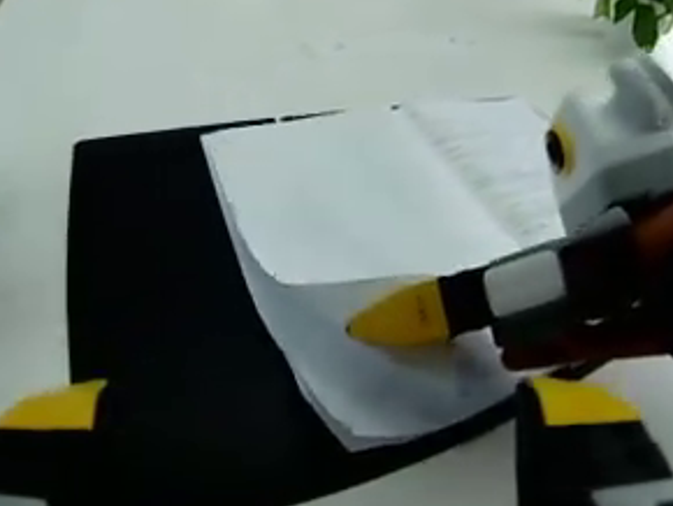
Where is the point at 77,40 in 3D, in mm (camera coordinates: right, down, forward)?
(-335, -261, 521)

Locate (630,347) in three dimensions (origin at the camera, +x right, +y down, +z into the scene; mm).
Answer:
(139, 51, 202)

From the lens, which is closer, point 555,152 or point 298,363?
point 555,152

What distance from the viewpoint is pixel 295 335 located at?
0.27m

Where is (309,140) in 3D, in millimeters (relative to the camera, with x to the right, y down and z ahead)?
(-23, -95, 408)

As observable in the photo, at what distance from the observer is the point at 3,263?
26.8 cm

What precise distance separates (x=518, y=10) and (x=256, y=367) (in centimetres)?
97.7

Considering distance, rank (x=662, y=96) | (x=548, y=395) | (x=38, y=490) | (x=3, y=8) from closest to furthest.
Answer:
1. (x=38, y=490)
2. (x=548, y=395)
3. (x=662, y=96)
4. (x=3, y=8)

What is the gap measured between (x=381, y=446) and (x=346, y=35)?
1.815 feet

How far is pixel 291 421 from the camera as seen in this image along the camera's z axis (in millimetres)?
234

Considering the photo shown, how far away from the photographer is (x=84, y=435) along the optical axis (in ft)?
0.27

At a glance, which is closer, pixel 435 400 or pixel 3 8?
pixel 435 400

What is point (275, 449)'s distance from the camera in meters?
0.22

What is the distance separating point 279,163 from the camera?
0.38 meters

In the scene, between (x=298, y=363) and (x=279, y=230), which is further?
(x=279, y=230)

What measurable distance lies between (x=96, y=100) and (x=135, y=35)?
18.1cm

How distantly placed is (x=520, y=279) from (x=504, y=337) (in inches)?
1.35

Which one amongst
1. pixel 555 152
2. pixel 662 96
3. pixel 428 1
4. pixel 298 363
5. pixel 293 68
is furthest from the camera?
pixel 428 1

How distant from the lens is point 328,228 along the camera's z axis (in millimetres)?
334

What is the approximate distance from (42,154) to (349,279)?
0.27 meters

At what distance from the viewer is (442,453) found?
0.23m

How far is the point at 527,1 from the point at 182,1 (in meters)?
0.81

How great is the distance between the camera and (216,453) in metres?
0.22
